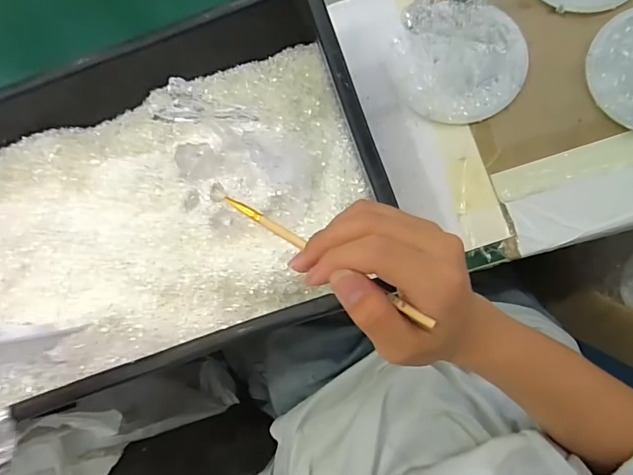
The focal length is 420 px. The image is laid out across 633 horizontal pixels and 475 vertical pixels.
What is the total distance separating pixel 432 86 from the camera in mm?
408

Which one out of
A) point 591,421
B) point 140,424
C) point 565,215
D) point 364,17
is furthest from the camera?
point 140,424

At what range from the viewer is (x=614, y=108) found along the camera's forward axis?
36.8 cm

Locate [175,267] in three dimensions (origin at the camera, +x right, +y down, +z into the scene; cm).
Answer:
(-11.8, 2.7, 38.8)

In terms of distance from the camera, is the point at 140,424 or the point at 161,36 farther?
the point at 140,424

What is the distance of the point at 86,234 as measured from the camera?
431 mm

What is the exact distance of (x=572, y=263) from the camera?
68.9 centimetres

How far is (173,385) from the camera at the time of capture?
876 mm

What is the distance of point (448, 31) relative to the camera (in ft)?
1.087

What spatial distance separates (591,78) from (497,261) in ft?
0.661

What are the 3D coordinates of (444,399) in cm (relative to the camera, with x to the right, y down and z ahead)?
(12.9, 16.4, 40.3)

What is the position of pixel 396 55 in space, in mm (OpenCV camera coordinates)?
(82, -182, 428)

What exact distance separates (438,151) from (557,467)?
289 millimetres

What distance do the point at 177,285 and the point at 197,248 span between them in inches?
1.40

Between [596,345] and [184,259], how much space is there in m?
0.753

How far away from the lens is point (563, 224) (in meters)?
0.357

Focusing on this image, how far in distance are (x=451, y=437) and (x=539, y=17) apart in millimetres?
428

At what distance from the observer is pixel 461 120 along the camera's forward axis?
40.1 centimetres

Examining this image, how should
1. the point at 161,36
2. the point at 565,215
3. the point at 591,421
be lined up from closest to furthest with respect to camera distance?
the point at 591,421, the point at 565,215, the point at 161,36

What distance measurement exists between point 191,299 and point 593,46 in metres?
0.440

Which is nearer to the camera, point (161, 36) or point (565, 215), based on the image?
point (565, 215)

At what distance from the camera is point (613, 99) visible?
369 millimetres

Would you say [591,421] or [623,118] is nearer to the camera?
[591,421]
